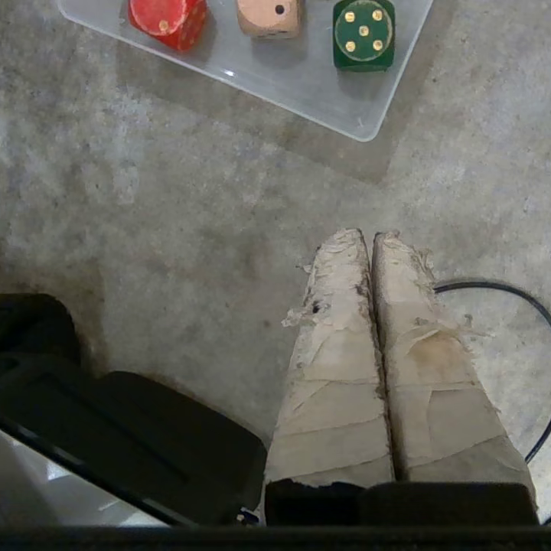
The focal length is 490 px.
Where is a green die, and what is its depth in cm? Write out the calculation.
Pixel: (356, 29)
Edge pixels: (334, 35), (394, 35)
Apparent span = 394 - 334 = 60 px
Actual span ≈ 4.8 cm
Depth = focal length × actual span / apparent span = 490 × 4.8 / 60 = 39.2 cm
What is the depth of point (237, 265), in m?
0.498
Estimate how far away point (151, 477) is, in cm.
32.3
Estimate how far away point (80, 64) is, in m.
0.453
